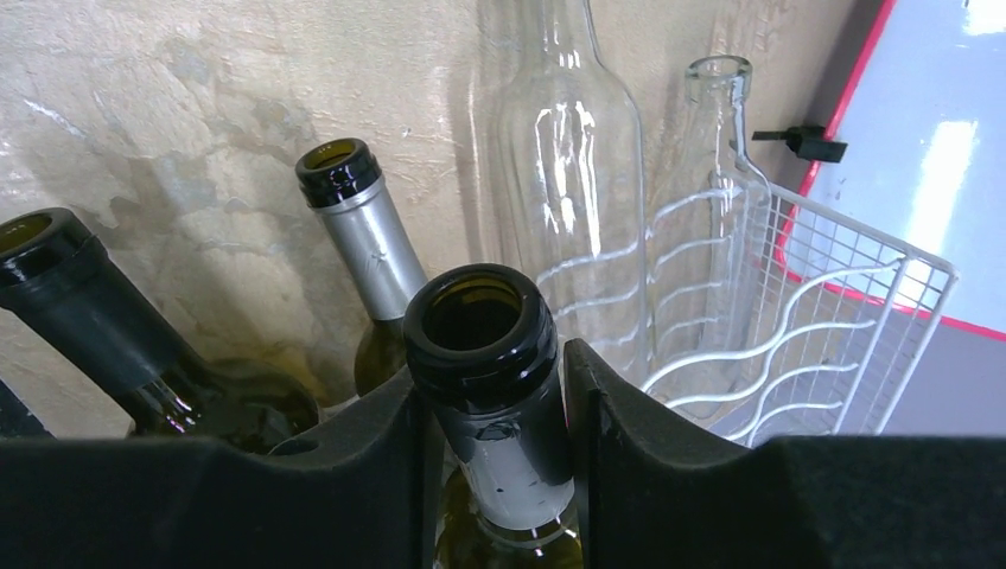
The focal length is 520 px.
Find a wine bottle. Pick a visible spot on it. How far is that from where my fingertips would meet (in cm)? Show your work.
Where the fingertips would meet: at (507, 345), depth: about 15.0 cm
Wine bottle: at (479, 326), depth: about 11.8 cm
Ahead = object depth - fingertip depth = 11.8 - 15.0 = -3.2 cm
Right of the fingertips: about -0.6 cm
Down from the fingertips: about -0.7 cm
Total distance = sqrt(ahead^2 + right^2 + down^2) = sqrt((-3.2)^2 + (-0.6)^2 + (-0.7)^2) = 3.3 cm
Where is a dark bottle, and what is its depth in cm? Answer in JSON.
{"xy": [337, 168], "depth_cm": 17.1}
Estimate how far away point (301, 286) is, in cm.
24.2
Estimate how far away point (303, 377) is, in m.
0.27
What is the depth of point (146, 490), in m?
0.03
